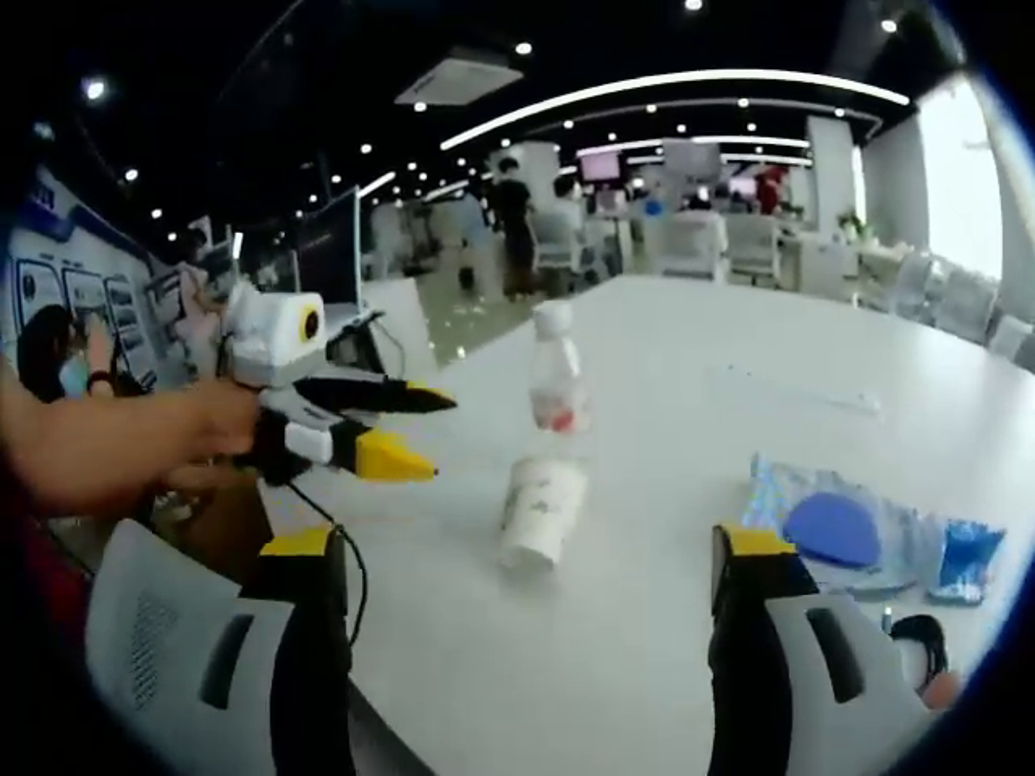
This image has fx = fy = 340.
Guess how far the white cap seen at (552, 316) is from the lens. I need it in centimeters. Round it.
28 cm
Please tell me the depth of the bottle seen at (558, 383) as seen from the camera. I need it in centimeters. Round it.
30 cm
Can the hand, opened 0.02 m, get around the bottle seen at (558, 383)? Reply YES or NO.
NO
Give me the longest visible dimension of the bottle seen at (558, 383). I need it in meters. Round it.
0.12 m
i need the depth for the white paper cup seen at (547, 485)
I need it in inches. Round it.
10 in
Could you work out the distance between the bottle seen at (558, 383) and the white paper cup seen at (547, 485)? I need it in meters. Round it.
0.09 m
